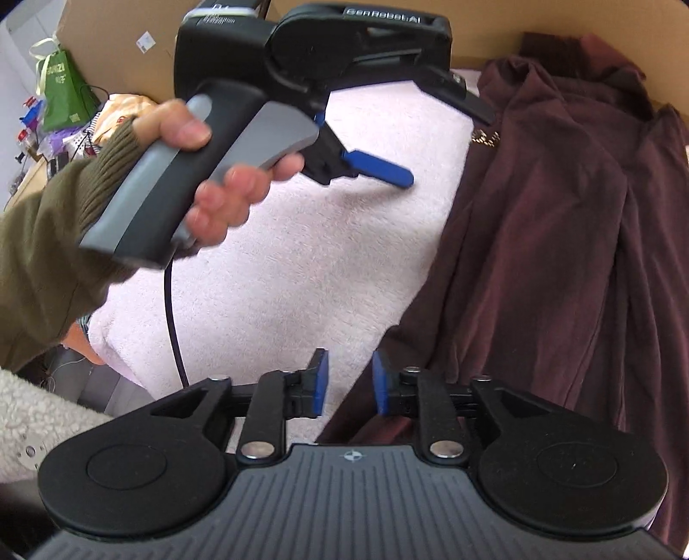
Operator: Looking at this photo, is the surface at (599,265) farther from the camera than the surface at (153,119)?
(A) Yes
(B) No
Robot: A
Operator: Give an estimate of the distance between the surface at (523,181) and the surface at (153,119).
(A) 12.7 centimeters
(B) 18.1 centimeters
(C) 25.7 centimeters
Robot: C
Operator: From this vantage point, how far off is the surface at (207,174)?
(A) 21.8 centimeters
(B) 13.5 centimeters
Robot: B
